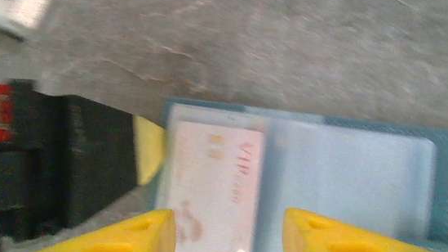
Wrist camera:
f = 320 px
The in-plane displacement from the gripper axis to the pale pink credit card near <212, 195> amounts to 0.01 m left and 0.04 m down.
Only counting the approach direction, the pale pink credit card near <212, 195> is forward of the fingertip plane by 0.06 m.
